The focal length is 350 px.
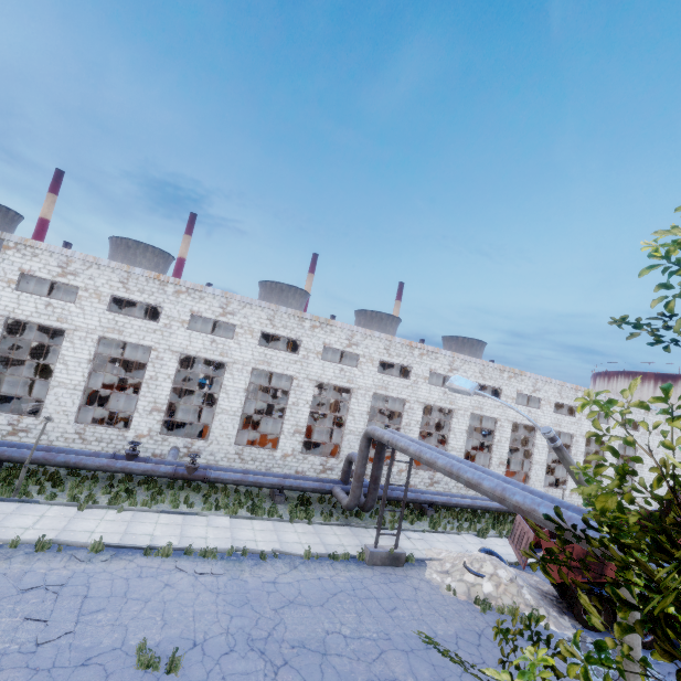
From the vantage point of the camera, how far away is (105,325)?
20696 millimetres

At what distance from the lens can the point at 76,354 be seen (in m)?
20.2

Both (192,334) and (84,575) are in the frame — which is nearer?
(84,575)

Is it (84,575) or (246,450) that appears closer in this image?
(84,575)

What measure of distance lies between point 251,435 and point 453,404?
52.5 ft

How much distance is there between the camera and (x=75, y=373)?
20109 millimetres

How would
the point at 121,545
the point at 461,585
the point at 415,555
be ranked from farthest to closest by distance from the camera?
the point at 415,555
the point at 461,585
the point at 121,545

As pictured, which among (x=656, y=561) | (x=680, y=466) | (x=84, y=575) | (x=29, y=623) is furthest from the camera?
(x=84, y=575)

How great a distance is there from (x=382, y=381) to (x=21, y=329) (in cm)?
2430

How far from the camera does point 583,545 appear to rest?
7.53 m

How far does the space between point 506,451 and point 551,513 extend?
2446 centimetres

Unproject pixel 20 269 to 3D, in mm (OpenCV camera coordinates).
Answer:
(-17762, -3889, 19426)

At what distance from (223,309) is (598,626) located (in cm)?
2276

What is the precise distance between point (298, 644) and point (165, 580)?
4.68 m

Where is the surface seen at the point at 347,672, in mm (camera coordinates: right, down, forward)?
(167, 8538, 9118)

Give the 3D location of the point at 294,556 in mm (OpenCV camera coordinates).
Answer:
(-1865, 8706, 14220)

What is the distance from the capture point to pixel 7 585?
9540 mm

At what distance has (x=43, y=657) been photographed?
7.75 meters

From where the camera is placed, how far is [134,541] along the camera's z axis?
12.9 m

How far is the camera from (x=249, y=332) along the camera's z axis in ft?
77.0

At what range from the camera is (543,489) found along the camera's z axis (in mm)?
31481

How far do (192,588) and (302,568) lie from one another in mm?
4134

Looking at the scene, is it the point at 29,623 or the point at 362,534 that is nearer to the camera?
the point at 29,623
